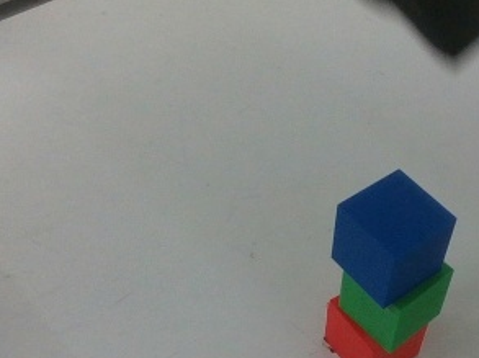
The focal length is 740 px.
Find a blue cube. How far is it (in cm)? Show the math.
Pixel: (394, 224)
Endpoints: (352, 276), (429, 195)
Apparent size = √((429 − 352)² + (276 − 195)²) = 112 px
Real size ≈ 6.7 cm
Distance from the camera = focal length × real size ÷ apparent size = 740 × 6.7 ÷ 112 = 44.3 cm
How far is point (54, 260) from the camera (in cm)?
56.6
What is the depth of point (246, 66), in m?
0.730
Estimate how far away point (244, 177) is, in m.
0.638
